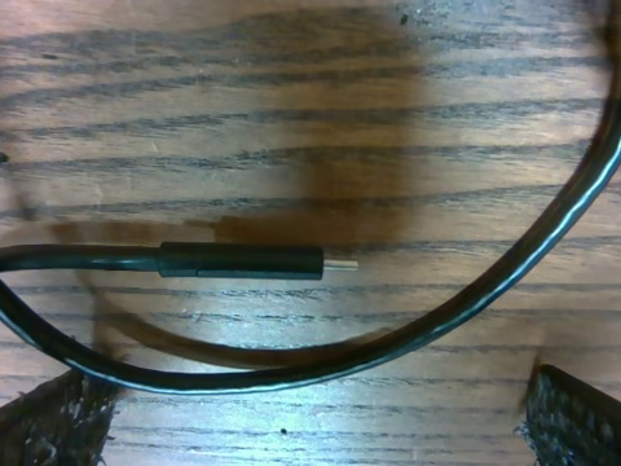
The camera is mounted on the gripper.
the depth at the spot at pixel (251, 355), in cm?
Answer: 9.5
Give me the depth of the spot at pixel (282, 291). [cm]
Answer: 8.9
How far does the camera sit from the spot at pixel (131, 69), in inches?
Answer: 2.9
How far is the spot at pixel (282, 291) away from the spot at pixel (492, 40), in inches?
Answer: 2.4
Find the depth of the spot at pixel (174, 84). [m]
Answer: 0.076
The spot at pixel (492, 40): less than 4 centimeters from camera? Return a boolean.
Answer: False
